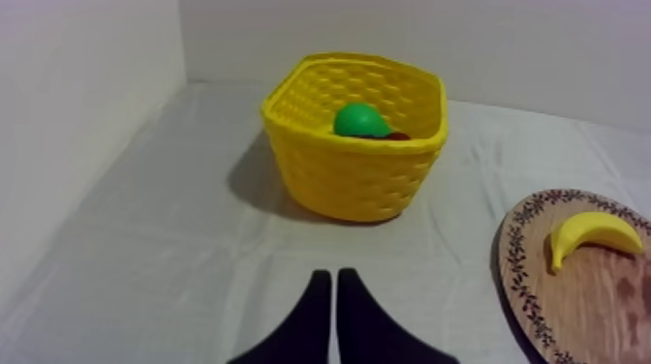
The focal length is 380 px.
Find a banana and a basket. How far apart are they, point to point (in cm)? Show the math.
Banana: pixel (591, 234), depth ≈ 34.1 cm
Basket: pixel (358, 145), depth ≈ 31.2 cm
Difference across the image ≈ 28.5 cm
Depth difference = 34.1 − 31.2 = 2.9 cm
Total distance = √(difference across the image² + depth difference²) = √(28.5² + 2.9²) = 28.6 cm
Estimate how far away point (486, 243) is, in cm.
36.9
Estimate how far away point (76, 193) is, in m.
0.398
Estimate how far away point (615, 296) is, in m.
0.292
